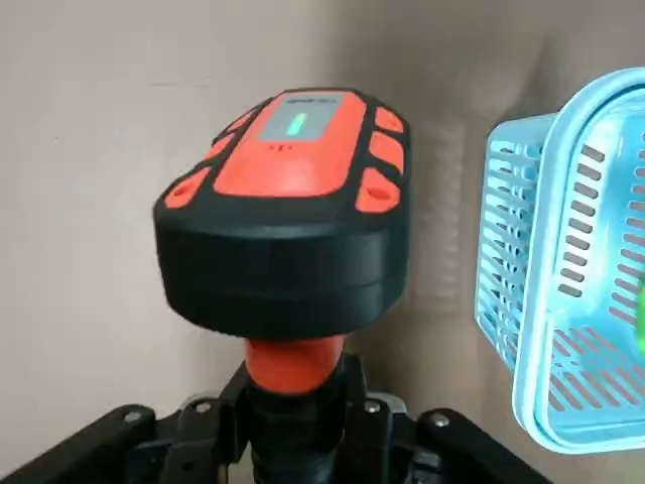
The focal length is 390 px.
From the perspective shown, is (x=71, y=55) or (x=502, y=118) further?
(x=502, y=118)

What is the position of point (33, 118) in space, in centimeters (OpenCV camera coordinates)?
(-29.7, -13.2, 39.6)

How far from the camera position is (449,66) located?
1.351ft

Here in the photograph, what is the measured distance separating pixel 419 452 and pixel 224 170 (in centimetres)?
8.6

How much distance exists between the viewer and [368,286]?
0.274 feet

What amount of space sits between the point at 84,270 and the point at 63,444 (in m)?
0.417

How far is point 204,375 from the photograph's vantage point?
1.650 ft

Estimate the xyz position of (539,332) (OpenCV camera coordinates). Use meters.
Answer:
(0.172, 0.067, 0.310)

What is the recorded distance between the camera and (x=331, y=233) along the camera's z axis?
0.254 feet

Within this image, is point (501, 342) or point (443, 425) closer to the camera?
point (443, 425)

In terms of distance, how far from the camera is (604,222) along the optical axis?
475mm

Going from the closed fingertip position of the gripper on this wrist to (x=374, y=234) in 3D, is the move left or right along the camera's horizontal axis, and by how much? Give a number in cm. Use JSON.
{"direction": "right", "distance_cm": 1.8}

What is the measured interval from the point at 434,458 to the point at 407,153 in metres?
0.082

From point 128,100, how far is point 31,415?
42.2cm

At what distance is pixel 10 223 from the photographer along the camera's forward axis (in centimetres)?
42.6

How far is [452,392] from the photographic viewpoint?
1.776 ft

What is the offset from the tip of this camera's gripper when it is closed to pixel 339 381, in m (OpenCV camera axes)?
(0.013, -0.010, -0.036)

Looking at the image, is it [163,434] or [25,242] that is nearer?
[163,434]

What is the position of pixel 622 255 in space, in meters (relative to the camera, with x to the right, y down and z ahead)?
(0.359, 0.010, 0.466)

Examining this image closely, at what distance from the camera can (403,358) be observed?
51.8cm

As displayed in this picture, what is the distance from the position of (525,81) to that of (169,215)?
0.456 m

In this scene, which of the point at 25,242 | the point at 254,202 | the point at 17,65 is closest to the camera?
the point at 254,202

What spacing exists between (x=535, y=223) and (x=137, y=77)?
0.393 meters

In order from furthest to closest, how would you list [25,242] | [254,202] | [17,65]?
[25,242]
[17,65]
[254,202]

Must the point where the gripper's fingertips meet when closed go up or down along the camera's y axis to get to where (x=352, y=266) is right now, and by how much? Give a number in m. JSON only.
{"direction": "up", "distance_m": 0.047}

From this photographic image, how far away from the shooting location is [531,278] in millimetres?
305

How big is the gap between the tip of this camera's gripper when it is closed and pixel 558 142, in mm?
235
